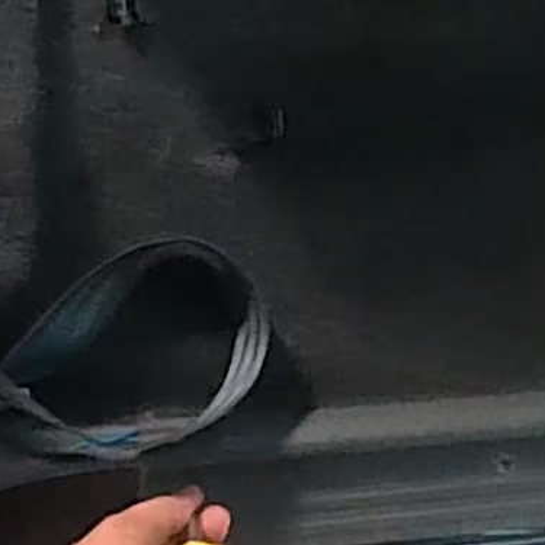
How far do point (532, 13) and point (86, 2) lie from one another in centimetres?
26.6

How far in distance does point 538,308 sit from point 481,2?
19.0cm

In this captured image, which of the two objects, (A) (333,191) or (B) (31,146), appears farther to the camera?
(A) (333,191)

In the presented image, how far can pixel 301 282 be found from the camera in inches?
22.51

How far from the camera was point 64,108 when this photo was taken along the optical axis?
0.54m

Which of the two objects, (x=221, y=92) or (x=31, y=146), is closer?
(x=31, y=146)

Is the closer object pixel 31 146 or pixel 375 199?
pixel 31 146

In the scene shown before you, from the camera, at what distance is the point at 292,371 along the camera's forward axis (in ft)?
1.85

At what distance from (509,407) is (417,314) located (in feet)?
0.25

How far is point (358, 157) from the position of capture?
0.58 metres

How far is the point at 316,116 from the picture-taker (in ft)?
1.90

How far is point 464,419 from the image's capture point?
0.56 meters

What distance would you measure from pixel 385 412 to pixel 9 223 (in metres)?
0.24

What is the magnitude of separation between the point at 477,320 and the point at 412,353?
0.04 m

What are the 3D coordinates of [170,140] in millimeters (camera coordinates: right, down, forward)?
(-61, -79, 563)

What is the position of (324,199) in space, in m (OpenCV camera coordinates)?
(0.032, -0.045, 0.579)

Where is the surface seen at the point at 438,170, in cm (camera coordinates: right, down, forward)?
(10.2, -6.3, 57.4)

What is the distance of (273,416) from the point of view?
556 mm

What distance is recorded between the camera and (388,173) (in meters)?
0.58

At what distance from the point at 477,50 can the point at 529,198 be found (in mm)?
97

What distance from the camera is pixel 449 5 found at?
572mm
